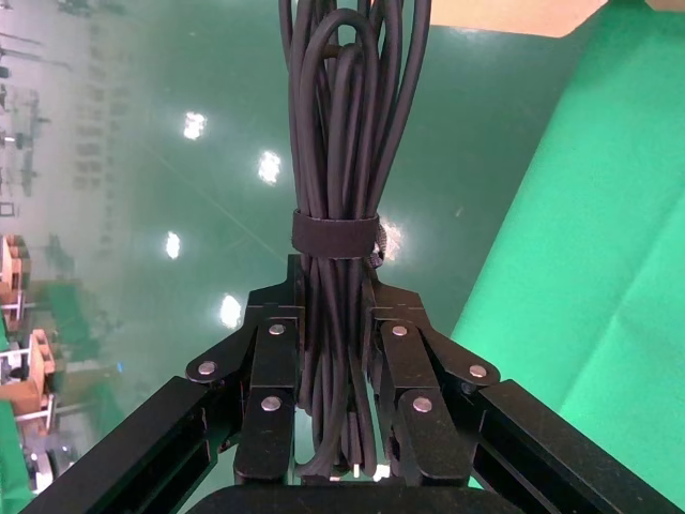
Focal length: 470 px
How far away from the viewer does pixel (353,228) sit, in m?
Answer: 0.134 metres
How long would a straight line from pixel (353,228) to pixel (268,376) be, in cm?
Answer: 5.1 centimetres
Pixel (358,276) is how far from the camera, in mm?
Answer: 141 millimetres
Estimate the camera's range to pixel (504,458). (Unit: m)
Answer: 0.100 metres
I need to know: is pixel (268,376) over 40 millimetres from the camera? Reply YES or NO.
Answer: YES
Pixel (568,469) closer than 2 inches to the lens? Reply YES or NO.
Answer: NO
